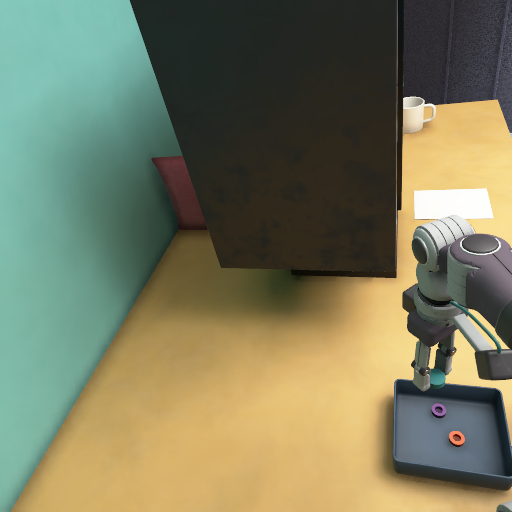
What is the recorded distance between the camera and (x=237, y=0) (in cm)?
51.5

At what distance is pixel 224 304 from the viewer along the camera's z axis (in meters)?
1.016

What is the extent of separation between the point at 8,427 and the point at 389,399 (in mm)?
654

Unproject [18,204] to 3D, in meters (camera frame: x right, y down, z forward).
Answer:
(-0.410, -0.089, 0.752)

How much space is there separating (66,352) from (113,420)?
0.164 meters

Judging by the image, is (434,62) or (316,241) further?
(434,62)

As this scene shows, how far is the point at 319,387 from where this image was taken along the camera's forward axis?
80.3cm

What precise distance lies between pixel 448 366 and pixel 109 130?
841 millimetres

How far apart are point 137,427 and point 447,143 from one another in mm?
1188

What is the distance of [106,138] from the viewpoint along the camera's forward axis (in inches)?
38.31

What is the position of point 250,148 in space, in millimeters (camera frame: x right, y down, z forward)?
(-8, -159, 644)

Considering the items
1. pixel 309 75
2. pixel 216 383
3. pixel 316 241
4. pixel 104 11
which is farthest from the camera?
pixel 104 11

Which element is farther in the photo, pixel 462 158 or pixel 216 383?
pixel 462 158

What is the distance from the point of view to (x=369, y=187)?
639 mm

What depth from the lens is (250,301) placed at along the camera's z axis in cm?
100.7

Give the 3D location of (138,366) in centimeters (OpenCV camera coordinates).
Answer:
(-25.0, 23.5, 92.7)

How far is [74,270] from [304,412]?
52.9 cm

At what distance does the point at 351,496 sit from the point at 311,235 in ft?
1.330

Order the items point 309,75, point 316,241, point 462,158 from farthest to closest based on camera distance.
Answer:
point 462,158 > point 316,241 > point 309,75

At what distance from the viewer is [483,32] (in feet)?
7.616

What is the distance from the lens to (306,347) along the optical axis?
2.877ft

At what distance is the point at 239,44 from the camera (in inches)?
21.57

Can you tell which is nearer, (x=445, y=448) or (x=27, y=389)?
(x=445, y=448)
